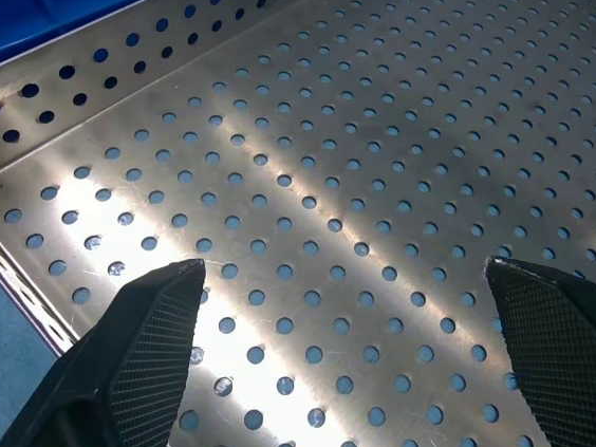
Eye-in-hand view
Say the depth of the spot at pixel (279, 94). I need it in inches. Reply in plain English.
The depth is 8.7 in.
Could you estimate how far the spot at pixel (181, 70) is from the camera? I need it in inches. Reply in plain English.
8.7 in, roughly.
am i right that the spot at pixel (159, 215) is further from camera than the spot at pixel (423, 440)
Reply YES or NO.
YES
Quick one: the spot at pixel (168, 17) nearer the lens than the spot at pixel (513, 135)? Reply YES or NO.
YES
